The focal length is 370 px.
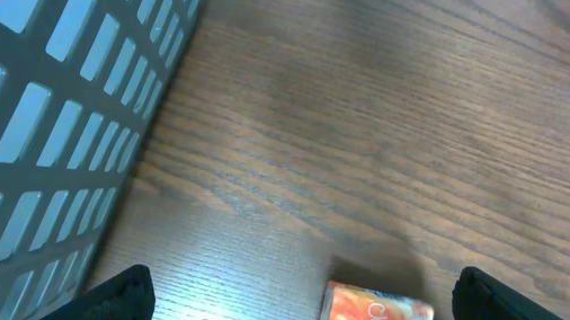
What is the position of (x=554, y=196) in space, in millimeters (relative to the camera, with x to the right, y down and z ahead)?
(220, 30, 286)

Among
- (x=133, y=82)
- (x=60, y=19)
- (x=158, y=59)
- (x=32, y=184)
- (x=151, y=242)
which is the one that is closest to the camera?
(x=60, y=19)

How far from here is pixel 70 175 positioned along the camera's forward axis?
0.604ft

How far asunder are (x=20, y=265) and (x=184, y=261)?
115mm

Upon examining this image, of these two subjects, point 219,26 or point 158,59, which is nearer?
point 158,59

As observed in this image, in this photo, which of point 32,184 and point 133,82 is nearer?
point 32,184

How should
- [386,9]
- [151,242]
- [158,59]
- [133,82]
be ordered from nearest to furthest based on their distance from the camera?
[133,82]
[158,59]
[151,242]
[386,9]

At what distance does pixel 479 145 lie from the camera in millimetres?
289

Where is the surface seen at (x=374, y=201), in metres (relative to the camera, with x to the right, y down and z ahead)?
(0.070, 0.032, 0.283)

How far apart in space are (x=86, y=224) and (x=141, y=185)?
5.2 centimetres

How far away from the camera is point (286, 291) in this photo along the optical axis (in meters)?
0.274

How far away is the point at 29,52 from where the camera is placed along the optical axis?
0.117 metres

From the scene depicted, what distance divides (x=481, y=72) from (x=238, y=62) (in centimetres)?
20.1

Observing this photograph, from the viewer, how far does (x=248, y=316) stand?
0.272m

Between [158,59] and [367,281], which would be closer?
[158,59]

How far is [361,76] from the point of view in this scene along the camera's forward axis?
0.960 feet

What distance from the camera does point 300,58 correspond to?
0.960 feet

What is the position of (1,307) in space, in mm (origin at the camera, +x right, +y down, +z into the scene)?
(-129, 67, 172)

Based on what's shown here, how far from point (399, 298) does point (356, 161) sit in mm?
104

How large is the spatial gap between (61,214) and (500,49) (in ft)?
1.110

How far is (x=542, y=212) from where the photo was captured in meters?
0.285

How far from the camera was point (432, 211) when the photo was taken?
0.928 ft

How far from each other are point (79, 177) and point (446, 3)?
0.301m
